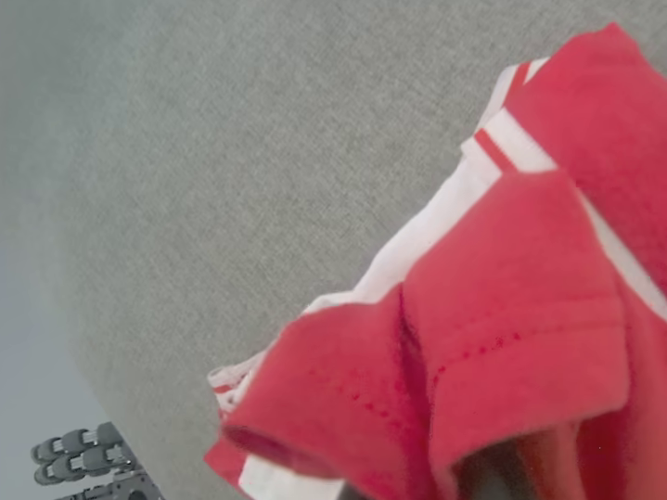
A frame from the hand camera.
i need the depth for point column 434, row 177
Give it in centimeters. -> Estimated at 15.1 cm.
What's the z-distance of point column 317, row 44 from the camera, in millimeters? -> Somewhere near 189 mm.
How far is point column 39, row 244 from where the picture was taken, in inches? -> Close to 10.9 in.
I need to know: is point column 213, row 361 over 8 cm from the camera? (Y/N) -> Y
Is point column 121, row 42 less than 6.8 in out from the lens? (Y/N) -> N
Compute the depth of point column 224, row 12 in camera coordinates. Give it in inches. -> Roughly 8.6 in from the viewpoint.
